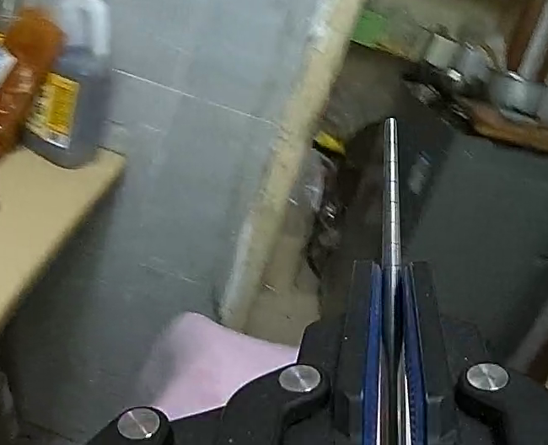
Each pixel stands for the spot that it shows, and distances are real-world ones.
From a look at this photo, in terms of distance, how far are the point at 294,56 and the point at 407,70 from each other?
131.5 cm

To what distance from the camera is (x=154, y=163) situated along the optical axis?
0.762m

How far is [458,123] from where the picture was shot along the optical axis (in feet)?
3.787

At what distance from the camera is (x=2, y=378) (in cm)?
89.6

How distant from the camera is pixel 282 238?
1786mm

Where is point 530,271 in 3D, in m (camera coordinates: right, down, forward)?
(0.664, 0.147, 1.245)

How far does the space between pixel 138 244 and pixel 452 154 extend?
69.1 centimetres

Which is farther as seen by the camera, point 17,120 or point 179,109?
point 179,109

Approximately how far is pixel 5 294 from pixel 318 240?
1429mm

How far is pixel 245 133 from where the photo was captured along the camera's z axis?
2.418ft

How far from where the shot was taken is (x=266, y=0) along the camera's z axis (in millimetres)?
647

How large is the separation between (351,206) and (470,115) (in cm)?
63.7

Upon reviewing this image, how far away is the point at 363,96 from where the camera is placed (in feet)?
6.561

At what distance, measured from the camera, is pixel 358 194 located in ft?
5.526

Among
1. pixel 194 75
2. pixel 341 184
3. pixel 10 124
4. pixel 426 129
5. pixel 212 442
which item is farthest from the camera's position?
pixel 341 184

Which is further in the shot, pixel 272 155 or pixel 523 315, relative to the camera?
pixel 523 315

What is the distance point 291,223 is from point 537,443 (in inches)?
66.70

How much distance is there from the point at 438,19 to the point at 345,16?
1.431 meters

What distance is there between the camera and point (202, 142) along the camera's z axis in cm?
74.5

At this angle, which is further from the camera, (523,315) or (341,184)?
(341,184)

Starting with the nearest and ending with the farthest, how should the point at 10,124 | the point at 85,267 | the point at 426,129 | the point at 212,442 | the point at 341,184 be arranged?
the point at 212,442 → the point at 10,124 → the point at 85,267 → the point at 426,129 → the point at 341,184

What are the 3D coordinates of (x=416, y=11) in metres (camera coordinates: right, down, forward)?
(0.548, -0.832, 1.870)

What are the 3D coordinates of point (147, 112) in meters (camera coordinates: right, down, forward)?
(-0.186, -0.152, 0.727)
